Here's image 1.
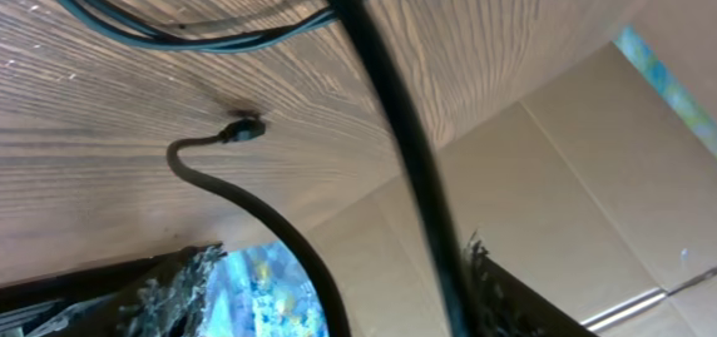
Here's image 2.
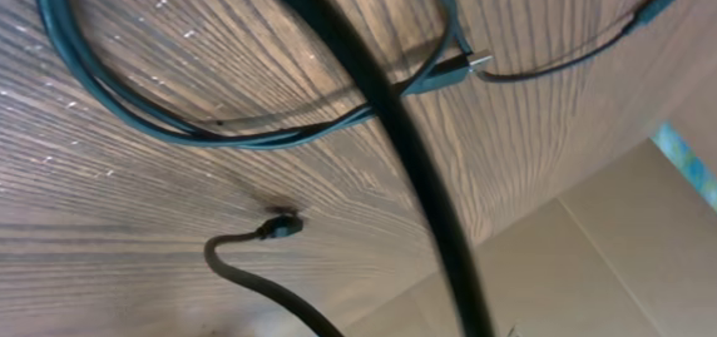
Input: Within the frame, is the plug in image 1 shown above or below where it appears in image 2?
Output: Above.
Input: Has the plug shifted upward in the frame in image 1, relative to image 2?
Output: Yes.
